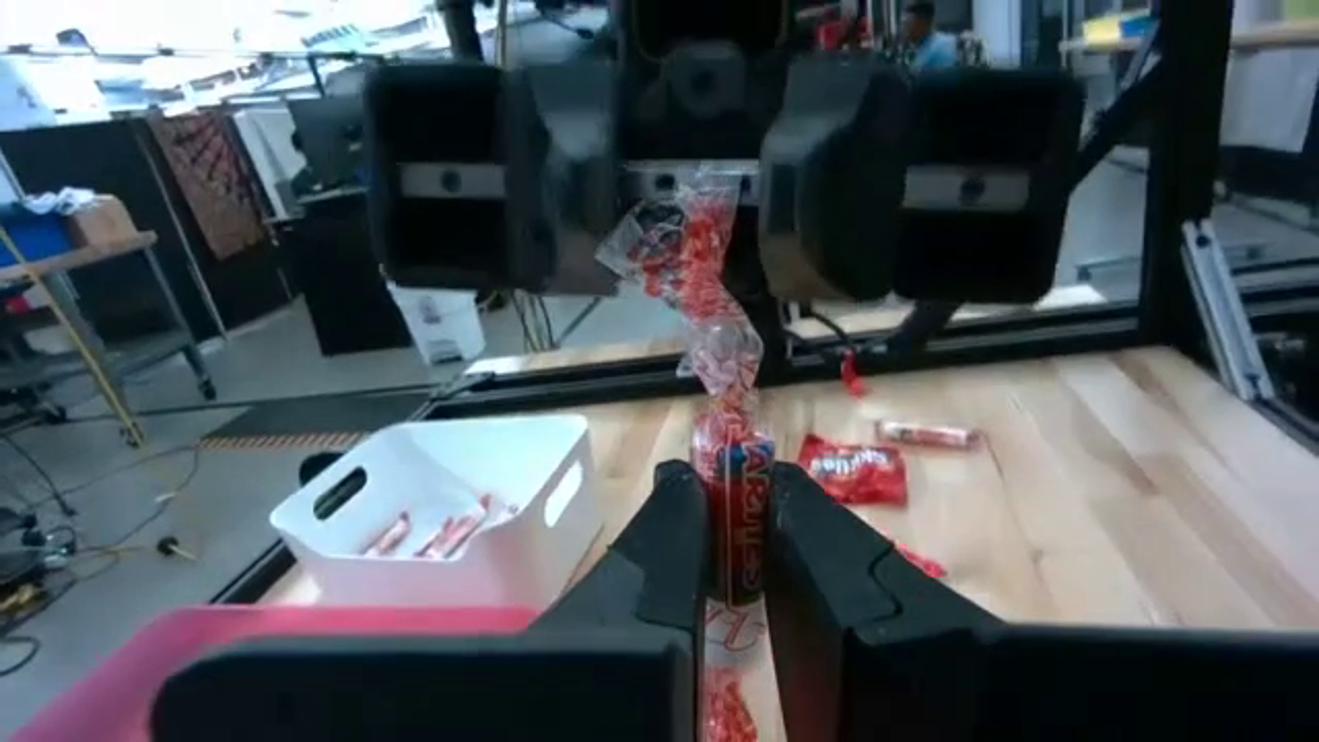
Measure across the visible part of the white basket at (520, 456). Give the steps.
Actual size ~ 21.7 cm
Edges: (273, 522), (598, 510)
Size in the image = sqrt((598 - 273)**2 + (522 - 510)**2) = 325 px
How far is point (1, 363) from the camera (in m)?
4.027
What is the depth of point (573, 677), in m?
0.035
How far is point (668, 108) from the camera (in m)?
0.185
